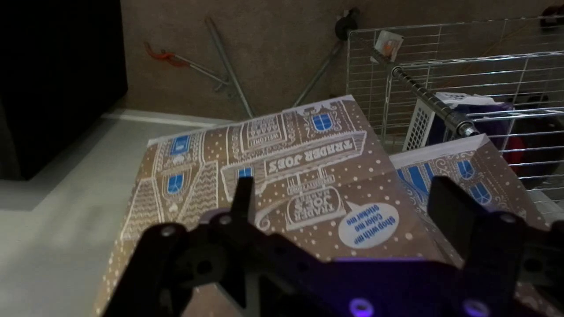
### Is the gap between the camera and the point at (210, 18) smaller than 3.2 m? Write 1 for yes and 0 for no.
1

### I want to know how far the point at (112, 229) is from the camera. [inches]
35.7

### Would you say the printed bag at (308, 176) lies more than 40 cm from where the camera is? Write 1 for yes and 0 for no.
0

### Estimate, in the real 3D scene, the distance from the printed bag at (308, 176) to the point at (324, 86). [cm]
121.6

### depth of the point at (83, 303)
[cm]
71.4

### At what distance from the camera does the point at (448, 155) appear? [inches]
18.5

